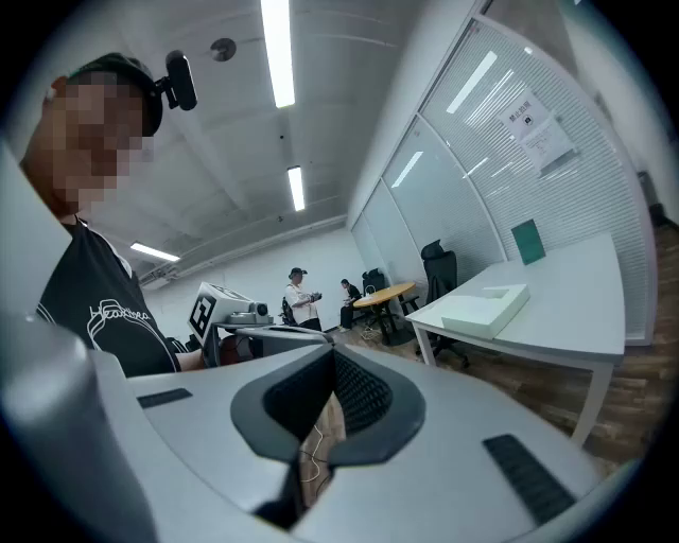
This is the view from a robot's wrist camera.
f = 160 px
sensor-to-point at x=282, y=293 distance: 13.9 ft
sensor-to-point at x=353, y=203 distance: 11.8 ft
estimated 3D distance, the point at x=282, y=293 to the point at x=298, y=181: 9.5 ft
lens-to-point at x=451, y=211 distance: 4.6 ft
